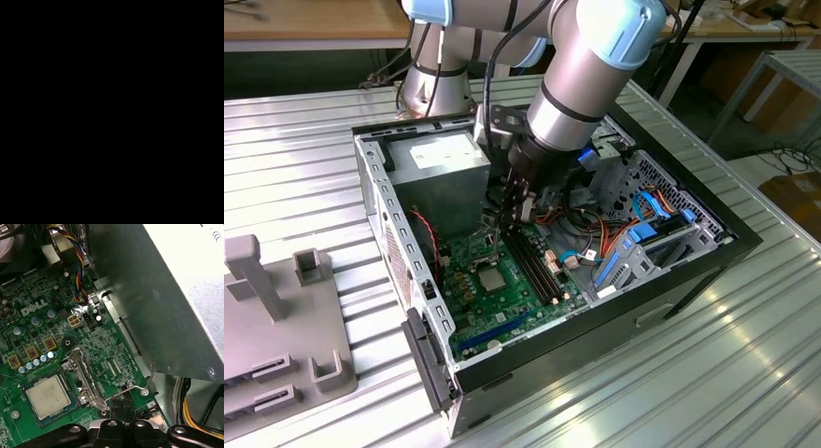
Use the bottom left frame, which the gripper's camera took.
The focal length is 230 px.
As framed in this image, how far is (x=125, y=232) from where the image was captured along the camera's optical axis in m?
0.109

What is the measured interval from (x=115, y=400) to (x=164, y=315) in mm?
74

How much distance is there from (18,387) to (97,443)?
14.9cm

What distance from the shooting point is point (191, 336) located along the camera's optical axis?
97mm

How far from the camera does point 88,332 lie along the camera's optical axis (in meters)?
0.226

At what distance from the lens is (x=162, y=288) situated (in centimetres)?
10.0

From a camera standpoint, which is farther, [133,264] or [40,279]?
[40,279]

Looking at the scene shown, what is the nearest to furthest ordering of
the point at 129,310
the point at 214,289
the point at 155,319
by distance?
1. the point at 214,289
2. the point at 155,319
3. the point at 129,310

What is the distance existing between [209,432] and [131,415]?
3.02 inches

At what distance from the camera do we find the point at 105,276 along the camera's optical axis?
0.682ft

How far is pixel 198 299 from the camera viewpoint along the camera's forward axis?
8.5 centimetres

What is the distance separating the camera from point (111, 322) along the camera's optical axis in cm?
22.8

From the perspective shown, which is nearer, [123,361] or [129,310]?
[129,310]

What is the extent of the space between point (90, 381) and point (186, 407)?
9.0cm

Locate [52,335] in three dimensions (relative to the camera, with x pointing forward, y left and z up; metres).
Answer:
(0.223, 0.059, 0.001)

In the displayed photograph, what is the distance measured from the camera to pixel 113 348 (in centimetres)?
22.5

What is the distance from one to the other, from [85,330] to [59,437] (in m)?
0.138

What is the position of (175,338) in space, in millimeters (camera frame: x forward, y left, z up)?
(116, -33, -1)

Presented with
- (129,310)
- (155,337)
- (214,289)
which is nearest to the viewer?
(214,289)

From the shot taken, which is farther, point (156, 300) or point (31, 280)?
point (31, 280)

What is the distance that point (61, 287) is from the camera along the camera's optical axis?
230 millimetres

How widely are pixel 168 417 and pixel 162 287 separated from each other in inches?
6.55

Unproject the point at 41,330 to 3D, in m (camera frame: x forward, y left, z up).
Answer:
(0.224, 0.070, 0.005)
